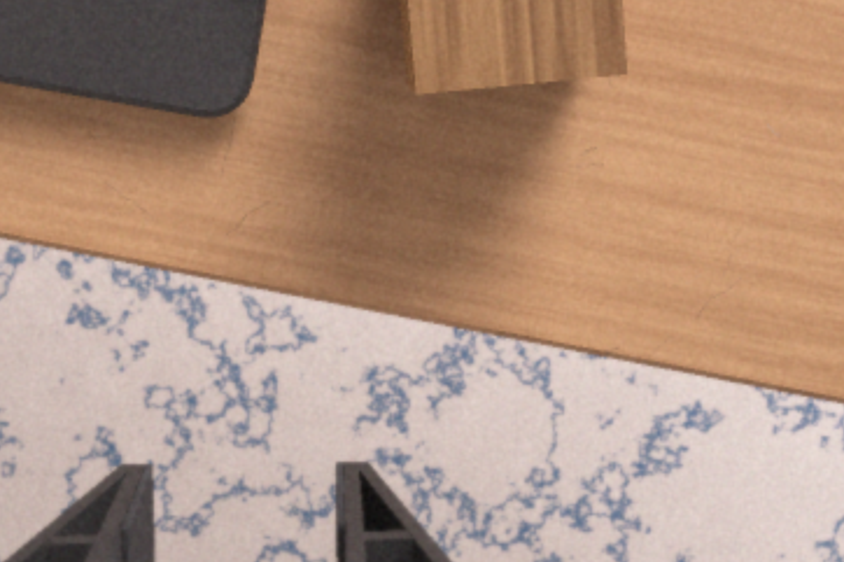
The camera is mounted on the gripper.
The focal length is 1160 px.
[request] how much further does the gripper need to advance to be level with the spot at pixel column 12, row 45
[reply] Around 15.1 centimeters
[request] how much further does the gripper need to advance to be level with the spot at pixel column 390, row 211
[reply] Around 15.6 centimeters
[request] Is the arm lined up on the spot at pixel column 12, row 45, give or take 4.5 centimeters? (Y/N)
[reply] N
